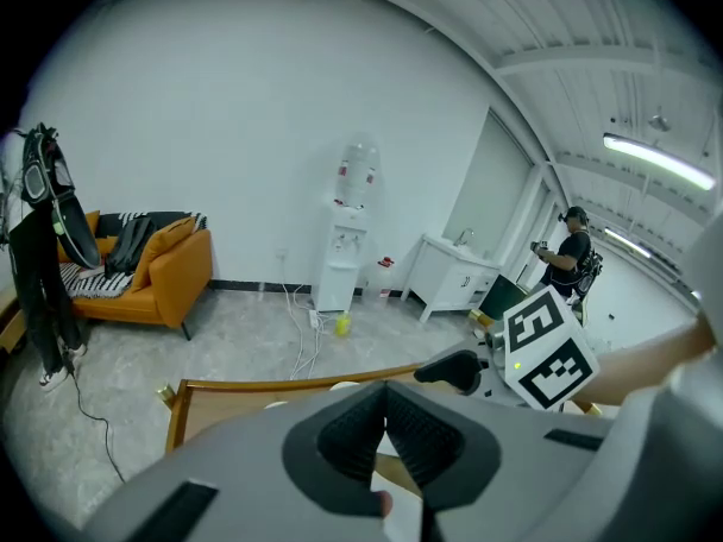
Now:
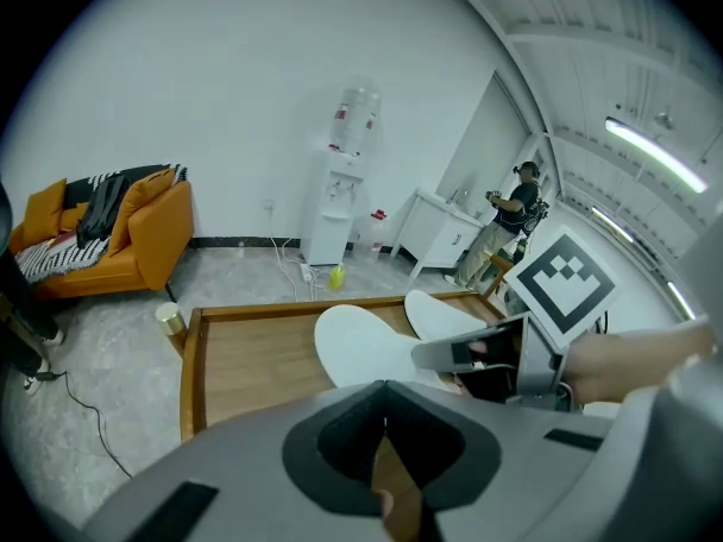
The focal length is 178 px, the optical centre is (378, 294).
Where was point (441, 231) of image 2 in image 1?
[448, 274]
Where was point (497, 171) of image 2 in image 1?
[504, 207]
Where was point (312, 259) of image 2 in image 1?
[320, 306]
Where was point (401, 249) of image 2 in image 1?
[410, 292]
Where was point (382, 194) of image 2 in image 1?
[388, 242]
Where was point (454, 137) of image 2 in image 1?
[456, 180]
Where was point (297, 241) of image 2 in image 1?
[308, 288]
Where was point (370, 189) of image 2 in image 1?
[375, 238]
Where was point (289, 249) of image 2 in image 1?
[300, 294]
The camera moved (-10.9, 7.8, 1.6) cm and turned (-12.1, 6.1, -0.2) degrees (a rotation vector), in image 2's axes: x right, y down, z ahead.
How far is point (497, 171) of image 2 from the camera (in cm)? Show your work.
Same point in image 1: (504, 207)
Lens distortion: too large to triangulate
Depth by eye: about 207.3 cm
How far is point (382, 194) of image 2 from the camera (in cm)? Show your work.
Same point in image 1: (388, 242)
Lens distortion: too large to triangulate
Depth by eye: about 152.8 cm
